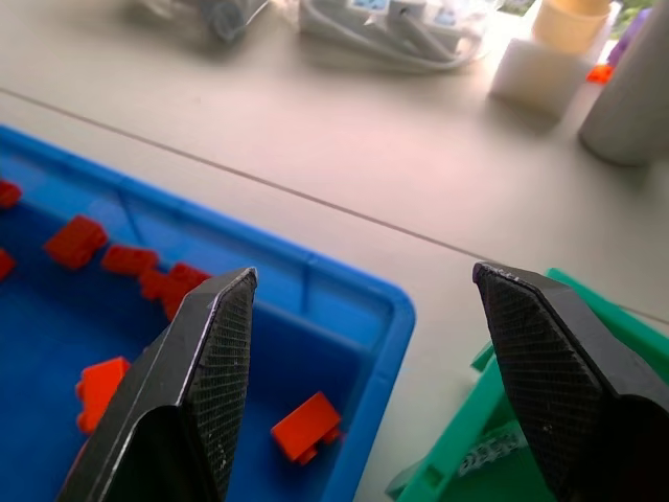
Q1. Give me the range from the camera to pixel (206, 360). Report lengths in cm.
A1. 6.5 cm.

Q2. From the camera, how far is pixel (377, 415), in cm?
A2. 16.1 cm.

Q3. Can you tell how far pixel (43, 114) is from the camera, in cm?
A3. 33.6 cm.

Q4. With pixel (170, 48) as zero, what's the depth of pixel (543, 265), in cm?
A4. -10.9 cm.

